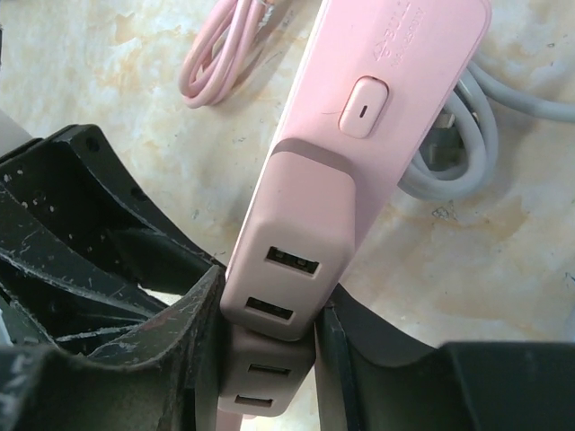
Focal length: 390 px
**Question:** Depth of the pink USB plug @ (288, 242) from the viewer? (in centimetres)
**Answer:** ~9.1 cm

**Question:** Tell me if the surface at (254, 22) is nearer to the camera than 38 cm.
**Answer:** yep

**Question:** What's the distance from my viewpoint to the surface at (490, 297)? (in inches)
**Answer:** ~6.8 in

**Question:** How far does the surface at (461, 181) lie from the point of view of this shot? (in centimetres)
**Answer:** ~15.9 cm

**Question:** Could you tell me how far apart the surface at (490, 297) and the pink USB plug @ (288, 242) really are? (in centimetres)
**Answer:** ~12.5 cm

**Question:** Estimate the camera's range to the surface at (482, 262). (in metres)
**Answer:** ~0.175 m

